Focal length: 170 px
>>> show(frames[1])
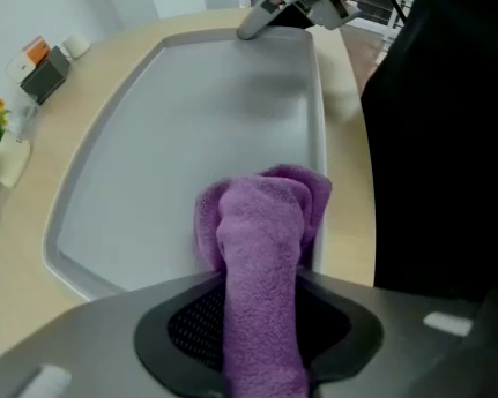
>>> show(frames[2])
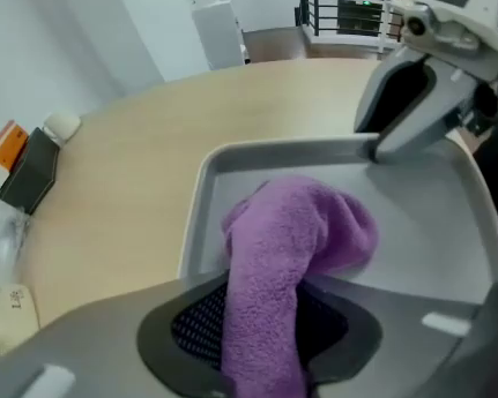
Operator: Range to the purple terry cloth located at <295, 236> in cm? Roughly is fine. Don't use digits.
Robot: nine centimetres
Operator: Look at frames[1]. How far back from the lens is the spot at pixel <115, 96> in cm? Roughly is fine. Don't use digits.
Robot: eighteen centimetres
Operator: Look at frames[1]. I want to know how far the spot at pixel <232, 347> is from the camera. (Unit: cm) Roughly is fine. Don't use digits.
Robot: eight centimetres
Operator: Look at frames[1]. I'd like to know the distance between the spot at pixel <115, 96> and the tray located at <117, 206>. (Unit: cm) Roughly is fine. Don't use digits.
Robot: sixteen centimetres
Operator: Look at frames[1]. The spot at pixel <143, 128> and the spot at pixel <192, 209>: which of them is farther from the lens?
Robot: the spot at pixel <143, 128>
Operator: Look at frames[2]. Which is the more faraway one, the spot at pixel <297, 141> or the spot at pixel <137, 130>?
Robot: the spot at pixel <137, 130>
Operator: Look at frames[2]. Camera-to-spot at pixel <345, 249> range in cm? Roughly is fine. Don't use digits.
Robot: eleven centimetres
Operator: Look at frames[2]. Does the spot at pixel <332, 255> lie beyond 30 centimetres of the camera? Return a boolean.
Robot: false
